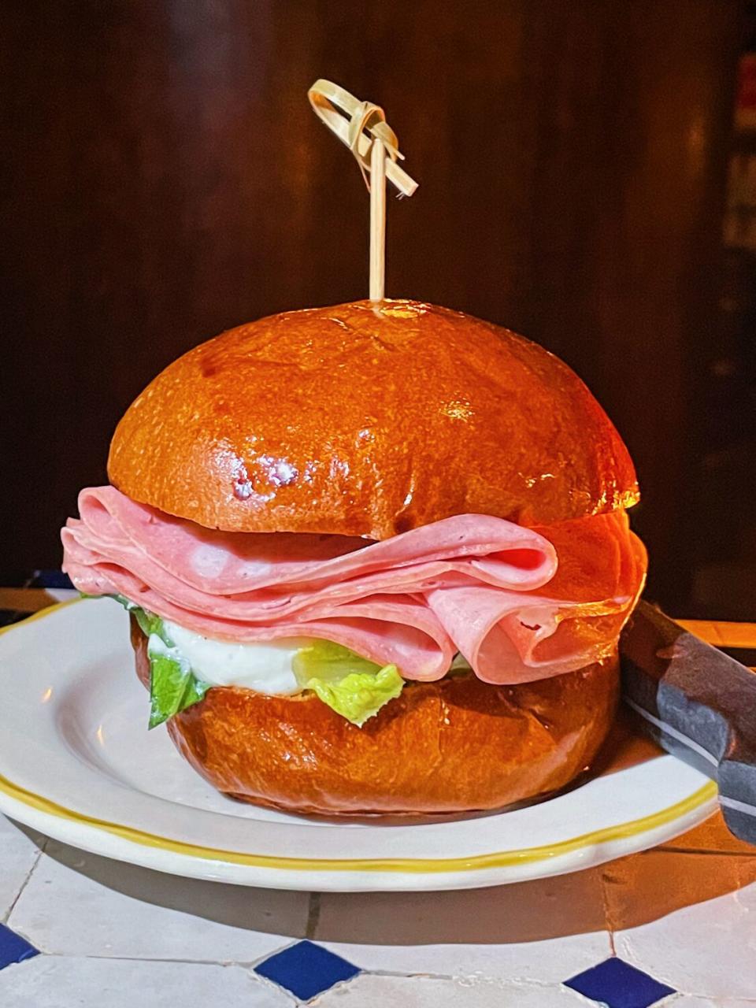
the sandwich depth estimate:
332 mm
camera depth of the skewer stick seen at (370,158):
379 mm
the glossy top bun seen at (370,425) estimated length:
103 mm
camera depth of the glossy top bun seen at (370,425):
333 mm
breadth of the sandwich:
111 mm
